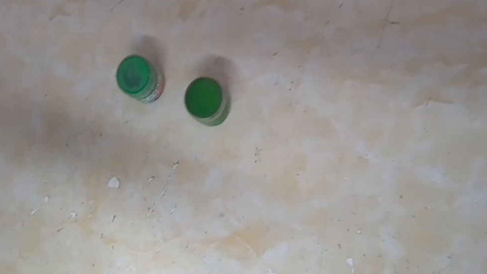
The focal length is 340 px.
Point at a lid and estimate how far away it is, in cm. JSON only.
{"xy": [134, 72], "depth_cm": 29.0}
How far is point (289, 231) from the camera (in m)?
0.288
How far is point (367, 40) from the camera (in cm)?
27.1
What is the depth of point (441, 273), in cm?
25.8
